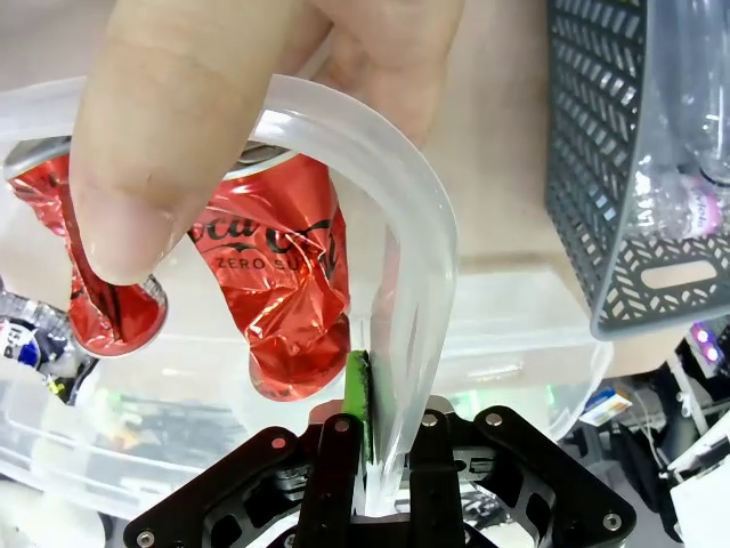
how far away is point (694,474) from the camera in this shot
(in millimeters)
Point (694,474) sits 1157 millimeters from the camera.
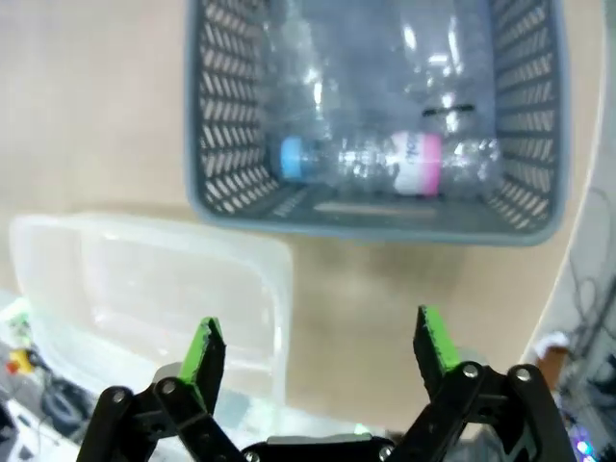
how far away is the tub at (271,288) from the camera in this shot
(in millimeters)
The tub at (271,288) sits 362 millimeters from the camera.
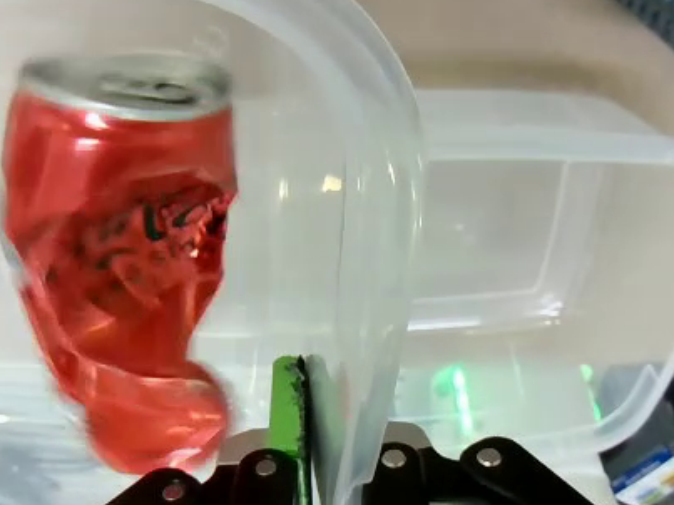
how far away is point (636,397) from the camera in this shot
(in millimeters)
Point (636,397) sits 339 millimeters from the camera.
